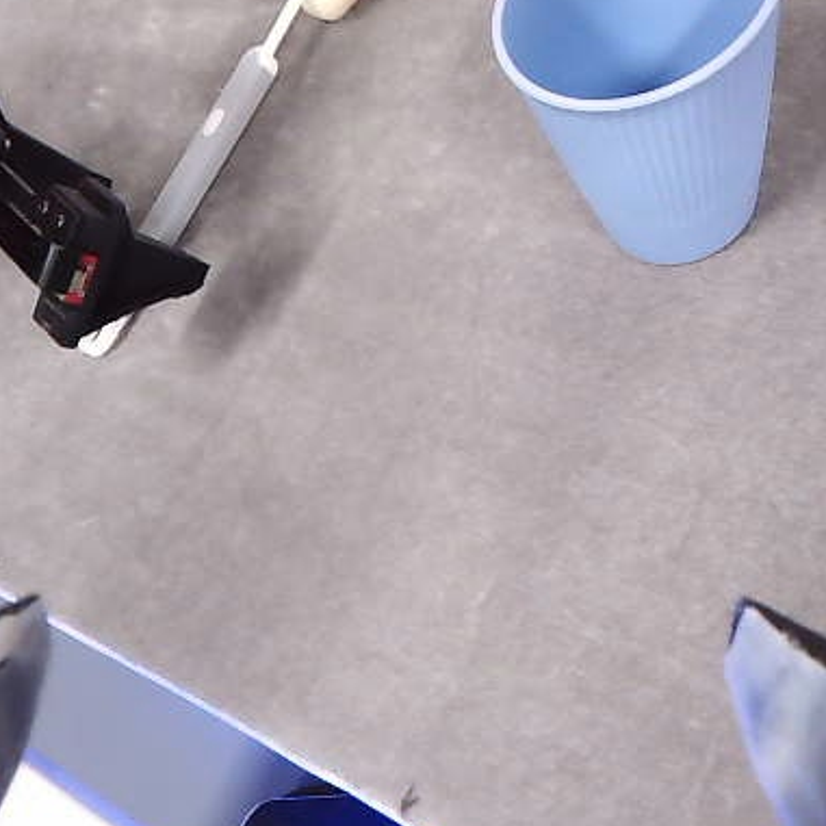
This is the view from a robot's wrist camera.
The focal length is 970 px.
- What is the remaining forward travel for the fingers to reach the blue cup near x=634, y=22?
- The along-axis distance from the fingertips to the blue cup near x=634, y=22 works out to 23.7 cm.
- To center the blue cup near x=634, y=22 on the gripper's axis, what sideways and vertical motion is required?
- To line the gripper up with the blue cup near x=634, y=22 in its own frame, it should move 8.0 cm to the right and 8.2 cm up.
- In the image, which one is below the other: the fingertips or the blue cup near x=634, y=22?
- The fingertips appear below the blue cup near x=634, y=22 in the image.
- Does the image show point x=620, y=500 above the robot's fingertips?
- Yes.
